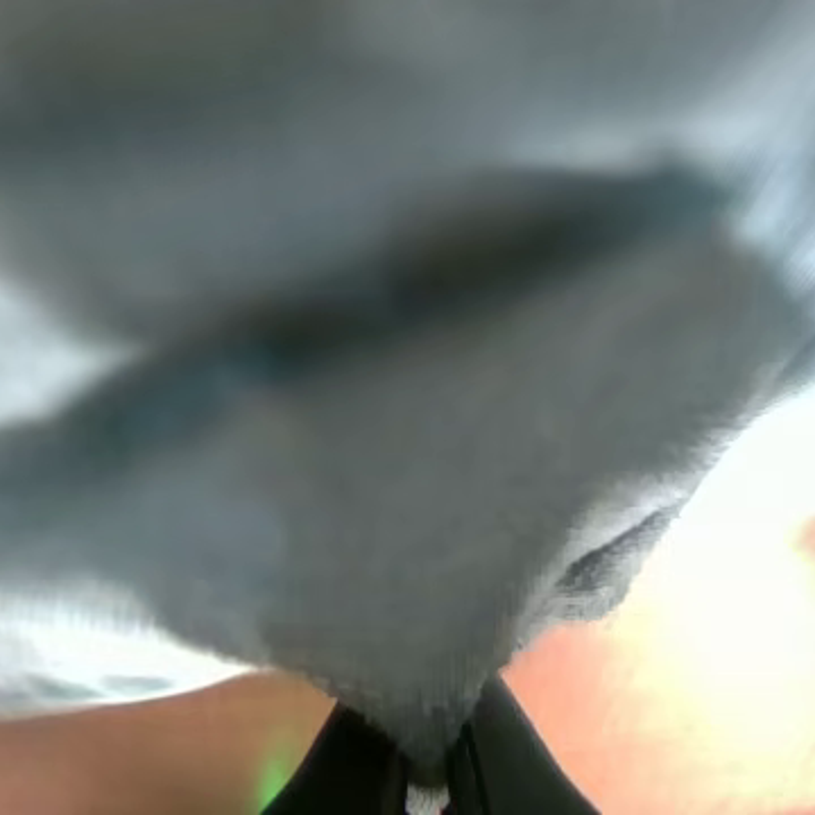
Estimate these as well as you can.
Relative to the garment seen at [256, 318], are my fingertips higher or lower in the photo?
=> Lower
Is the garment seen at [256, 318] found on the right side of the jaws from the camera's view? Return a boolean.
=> False
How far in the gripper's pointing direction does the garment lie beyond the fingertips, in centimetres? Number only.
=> 4.3
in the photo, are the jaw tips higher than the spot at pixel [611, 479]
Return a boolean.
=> False
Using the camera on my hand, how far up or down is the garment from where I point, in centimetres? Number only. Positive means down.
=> -3.3
